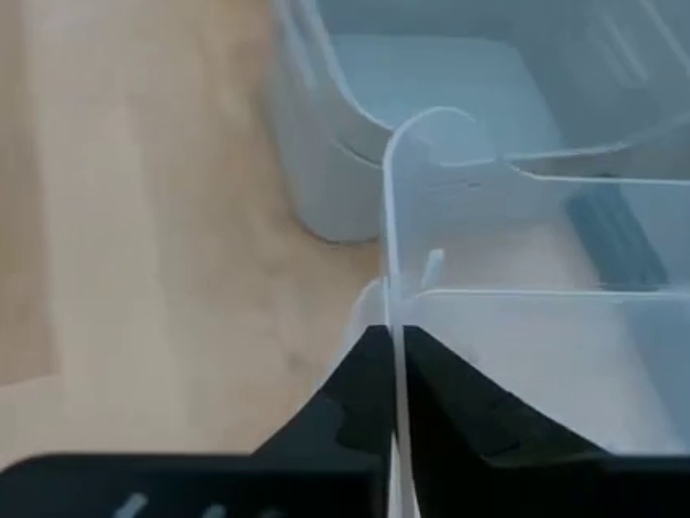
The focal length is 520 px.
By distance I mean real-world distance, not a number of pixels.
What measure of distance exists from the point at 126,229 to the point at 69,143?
0.054 meters

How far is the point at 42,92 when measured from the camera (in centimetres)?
25.9

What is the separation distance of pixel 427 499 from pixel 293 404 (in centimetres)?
15.6

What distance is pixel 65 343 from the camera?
21.3 cm

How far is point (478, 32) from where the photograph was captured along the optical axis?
340 millimetres

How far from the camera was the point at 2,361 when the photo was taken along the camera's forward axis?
20.3 centimetres

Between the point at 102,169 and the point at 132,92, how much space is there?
0.169 ft

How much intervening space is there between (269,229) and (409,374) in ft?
0.614

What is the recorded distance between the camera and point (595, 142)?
308 mm

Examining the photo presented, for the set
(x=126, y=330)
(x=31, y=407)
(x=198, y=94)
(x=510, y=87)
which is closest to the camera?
(x=31, y=407)

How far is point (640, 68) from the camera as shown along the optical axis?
27.9cm

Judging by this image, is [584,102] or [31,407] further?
[584,102]

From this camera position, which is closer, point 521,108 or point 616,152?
point 616,152

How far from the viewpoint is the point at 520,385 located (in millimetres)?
237

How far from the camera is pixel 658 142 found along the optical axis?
0.827 ft

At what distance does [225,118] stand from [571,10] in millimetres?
216

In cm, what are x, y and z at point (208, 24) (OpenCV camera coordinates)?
(-8.2, -14.1, 31.2)

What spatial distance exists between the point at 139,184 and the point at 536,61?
0.856ft

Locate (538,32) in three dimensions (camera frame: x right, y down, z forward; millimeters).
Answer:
(125, -146, 337)

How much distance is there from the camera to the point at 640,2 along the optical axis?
0.911 feet

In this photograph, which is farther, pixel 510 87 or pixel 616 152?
pixel 510 87

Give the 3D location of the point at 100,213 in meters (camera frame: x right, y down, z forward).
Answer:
(-0.114, -0.021, 0.241)

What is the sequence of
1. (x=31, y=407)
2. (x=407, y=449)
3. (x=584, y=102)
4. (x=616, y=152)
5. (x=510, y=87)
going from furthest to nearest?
(x=510, y=87)
(x=584, y=102)
(x=616, y=152)
(x=31, y=407)
(x=407, y=449)
